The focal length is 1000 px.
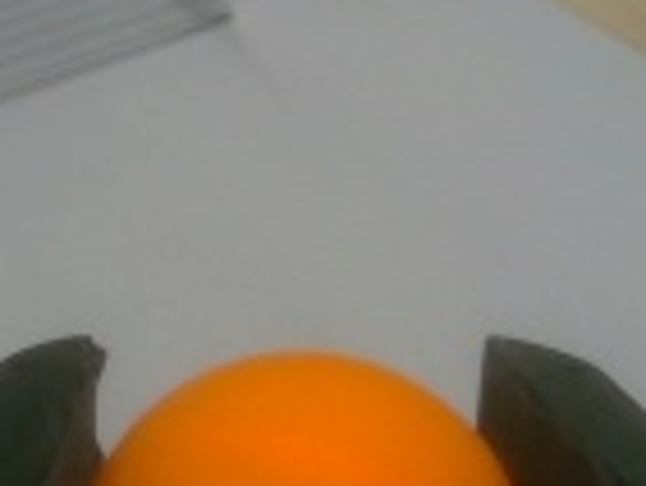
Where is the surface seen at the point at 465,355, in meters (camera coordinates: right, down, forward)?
(0.036, 0.029, 0.260)

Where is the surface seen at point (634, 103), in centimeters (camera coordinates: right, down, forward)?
(10.3, -4.6, 35.5)

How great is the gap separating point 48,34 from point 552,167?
16.9 cm

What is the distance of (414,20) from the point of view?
0.38 metres

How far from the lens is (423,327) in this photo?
0.27 metres

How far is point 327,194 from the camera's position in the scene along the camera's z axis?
29.8cm

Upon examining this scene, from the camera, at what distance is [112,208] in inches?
11.08

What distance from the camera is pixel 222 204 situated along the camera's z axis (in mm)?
290

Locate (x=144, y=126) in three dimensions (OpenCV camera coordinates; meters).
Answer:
(-0.056, -0.036, 0.311)

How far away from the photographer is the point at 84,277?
0.856ft

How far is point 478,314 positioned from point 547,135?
3.48 inches

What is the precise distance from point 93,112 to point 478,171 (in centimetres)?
12.1

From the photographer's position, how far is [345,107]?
1.087 feet

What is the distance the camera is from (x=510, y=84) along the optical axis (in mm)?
354

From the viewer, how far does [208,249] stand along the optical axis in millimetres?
274
